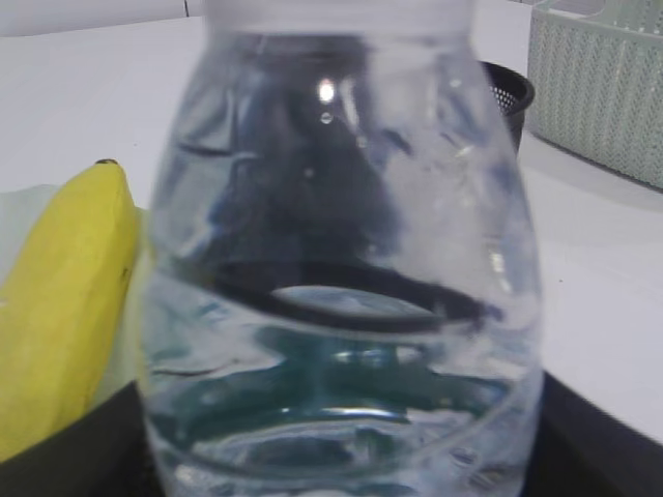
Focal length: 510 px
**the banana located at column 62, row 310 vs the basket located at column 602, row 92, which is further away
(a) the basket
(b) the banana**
a

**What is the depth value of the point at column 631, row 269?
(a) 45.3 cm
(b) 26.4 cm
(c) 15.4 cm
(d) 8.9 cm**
b

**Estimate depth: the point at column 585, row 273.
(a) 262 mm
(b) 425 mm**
a

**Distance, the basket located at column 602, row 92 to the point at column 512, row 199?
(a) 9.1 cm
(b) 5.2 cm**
a

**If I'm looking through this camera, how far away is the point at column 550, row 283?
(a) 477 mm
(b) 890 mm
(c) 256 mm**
c

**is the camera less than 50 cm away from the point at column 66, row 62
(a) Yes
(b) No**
b

